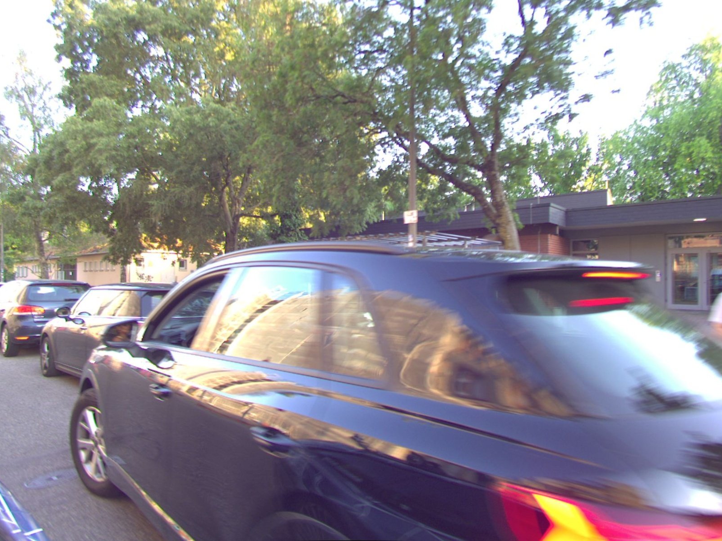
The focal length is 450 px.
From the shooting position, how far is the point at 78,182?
512 inches

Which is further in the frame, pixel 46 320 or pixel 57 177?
pixel 57 177

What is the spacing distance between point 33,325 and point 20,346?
590 mm

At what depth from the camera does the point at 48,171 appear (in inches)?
580

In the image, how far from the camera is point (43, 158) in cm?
1427

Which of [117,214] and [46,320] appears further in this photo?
[117,214]

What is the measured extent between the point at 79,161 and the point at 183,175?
3.49 meters

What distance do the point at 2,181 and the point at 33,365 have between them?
74.4 feet

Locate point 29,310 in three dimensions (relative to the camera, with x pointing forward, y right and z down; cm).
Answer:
(818, -639, 72)

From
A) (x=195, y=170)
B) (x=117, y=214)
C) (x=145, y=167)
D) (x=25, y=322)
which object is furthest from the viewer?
(x=117, y=214)

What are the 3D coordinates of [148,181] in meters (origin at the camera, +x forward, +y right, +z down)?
(15.09, -7.61, -2.98)

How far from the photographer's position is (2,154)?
79.2 feet

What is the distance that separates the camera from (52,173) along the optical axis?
14776mm

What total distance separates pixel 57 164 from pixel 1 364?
10372 millimetres

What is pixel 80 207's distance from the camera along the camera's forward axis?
14088mm

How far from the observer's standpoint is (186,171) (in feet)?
41.1

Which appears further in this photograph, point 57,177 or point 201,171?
point 57,177

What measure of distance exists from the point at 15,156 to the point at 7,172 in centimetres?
101

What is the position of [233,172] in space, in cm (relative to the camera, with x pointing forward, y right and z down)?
(1492, -462, -319)

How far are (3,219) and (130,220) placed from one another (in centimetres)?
1525

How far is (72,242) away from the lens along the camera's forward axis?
30.0m

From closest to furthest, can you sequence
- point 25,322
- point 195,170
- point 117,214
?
point 25,322 < point 195,170 < point 117,214

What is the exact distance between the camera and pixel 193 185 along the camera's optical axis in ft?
41.4
